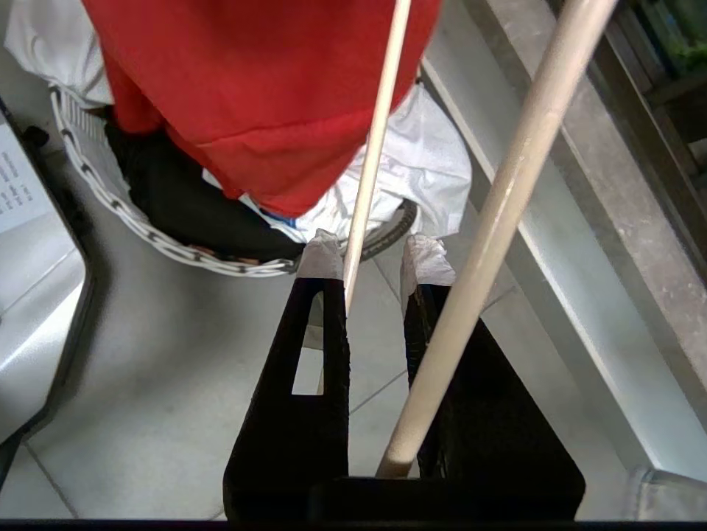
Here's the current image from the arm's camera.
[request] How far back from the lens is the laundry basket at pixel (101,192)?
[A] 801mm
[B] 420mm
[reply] [B] 420mm
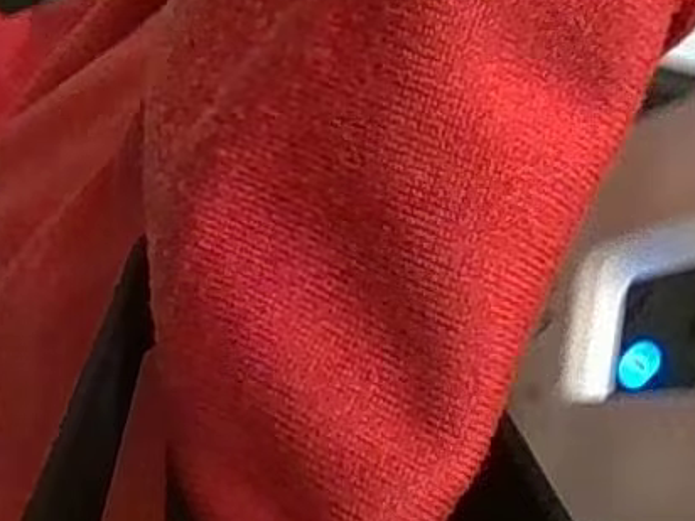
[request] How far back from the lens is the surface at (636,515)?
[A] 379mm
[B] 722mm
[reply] [A] 379mm
